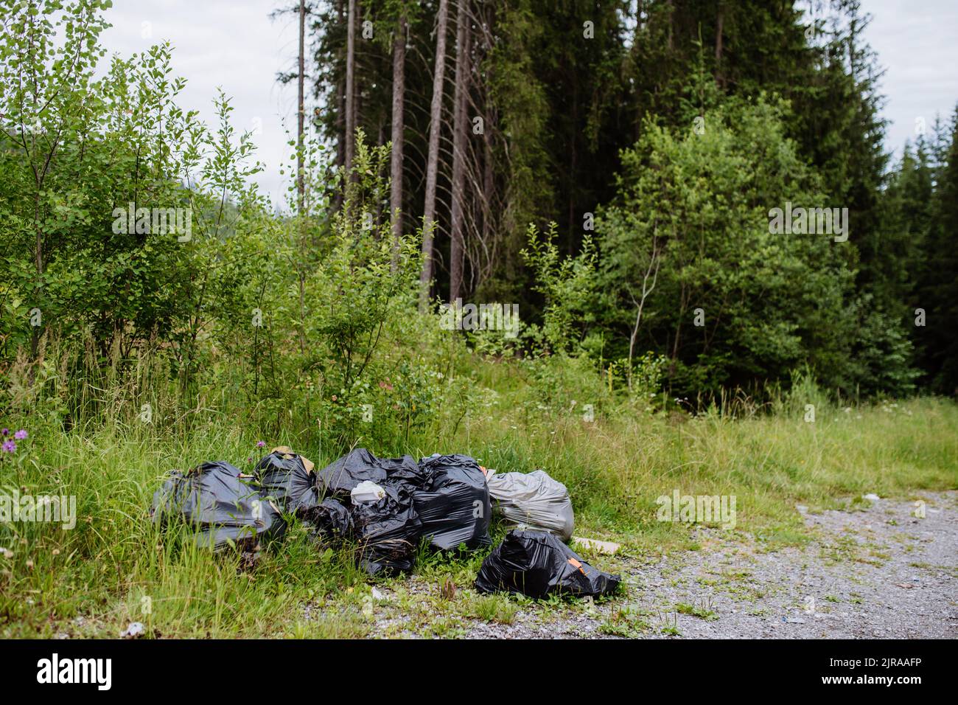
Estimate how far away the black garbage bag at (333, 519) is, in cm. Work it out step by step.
Opposite edges: (309, 519), (352, 519)
True size ≈ 30.2 cm
Size in pixels = 352 - 309 = 43 px
Focal length ≈ 640 px
Distance from the camera = focal length · true size / size in pixels = 640 · 30.2 / 43 = 449.5 cm
